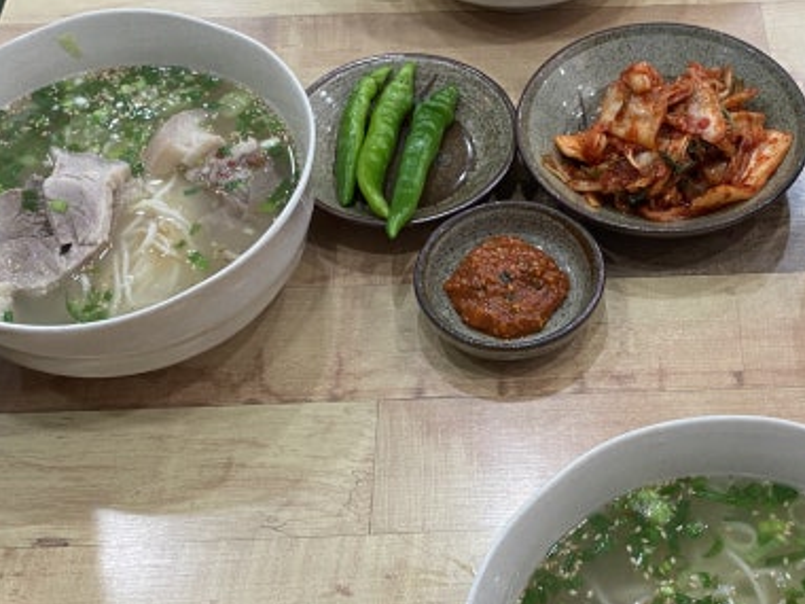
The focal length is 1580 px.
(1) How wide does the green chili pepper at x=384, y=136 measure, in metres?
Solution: 0.015 metres
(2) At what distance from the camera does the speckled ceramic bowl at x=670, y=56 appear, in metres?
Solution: 0.773 metres
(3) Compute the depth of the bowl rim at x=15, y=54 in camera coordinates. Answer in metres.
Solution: 0.718 metres
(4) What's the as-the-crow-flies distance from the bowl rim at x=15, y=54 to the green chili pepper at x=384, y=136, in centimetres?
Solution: 17.0 centimetres
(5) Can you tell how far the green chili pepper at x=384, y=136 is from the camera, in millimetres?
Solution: 738 millimetres
